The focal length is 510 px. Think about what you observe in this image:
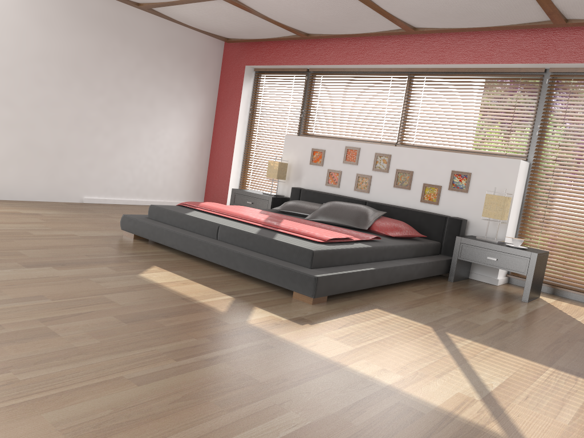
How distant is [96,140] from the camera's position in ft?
20.1

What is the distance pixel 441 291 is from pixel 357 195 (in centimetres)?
190

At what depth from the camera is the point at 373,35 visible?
5544 mm

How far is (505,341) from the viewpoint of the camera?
118 inches

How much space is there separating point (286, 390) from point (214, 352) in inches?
16.3

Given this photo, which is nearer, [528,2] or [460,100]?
[528,2]

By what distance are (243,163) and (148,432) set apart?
606 centimetres

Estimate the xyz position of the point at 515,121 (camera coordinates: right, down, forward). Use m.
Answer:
(2.21, -0.96, 4.99)

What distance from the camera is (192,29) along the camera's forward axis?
21.4ft

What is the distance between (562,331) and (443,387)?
5.74ft

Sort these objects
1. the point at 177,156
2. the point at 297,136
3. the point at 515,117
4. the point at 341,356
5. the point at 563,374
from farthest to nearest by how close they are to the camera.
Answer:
1. the point at 177,156
2. the point at 297,136
3. the point at 515,117
4. the point at 563,374
5. the point at 341,356

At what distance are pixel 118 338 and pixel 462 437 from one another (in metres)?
1.43

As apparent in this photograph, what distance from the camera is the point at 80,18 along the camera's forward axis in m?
5.72

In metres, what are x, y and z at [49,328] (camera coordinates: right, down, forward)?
(-1.04, 0.47, 2.18)

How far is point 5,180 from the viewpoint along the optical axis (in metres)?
5.44

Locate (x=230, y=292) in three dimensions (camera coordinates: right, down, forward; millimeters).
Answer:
(-385, 460, 3176)

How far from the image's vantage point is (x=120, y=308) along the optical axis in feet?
8.44

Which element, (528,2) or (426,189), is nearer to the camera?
(528,2)

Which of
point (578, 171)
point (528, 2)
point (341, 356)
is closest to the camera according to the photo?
point (341, 356)

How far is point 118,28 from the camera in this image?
6086mm

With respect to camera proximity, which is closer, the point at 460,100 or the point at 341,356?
the point at 341,356

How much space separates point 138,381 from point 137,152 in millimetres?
5209

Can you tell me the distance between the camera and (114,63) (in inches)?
241
